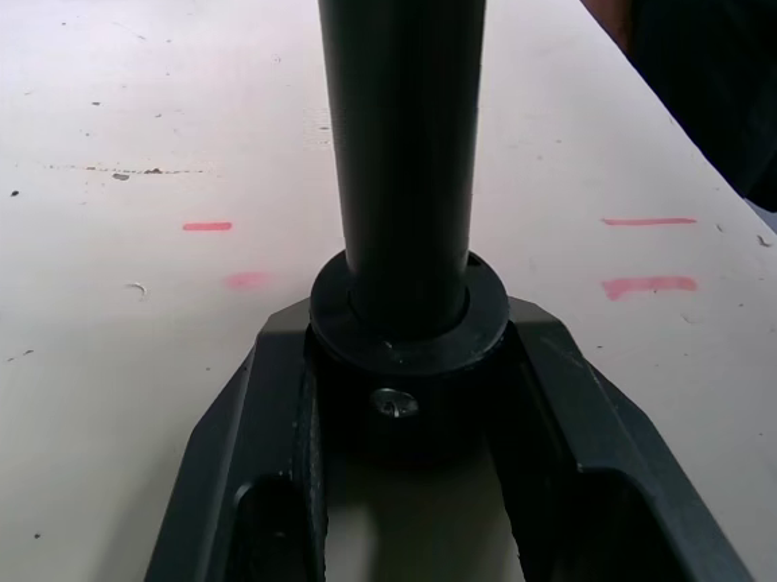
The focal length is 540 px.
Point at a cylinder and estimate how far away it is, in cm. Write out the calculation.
Position in the image: (407, 232)
Edges: (334, 137), (474, 137)
Size in the image = 474 - 334 = 140 px
Actual size ≈ 1.6 cm
Depth = focal length · actual size / size in the image = 540 · 1.6 / 140 = 6.2 cm
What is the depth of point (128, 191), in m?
0.138
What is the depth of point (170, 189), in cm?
13.9
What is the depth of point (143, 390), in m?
0.098
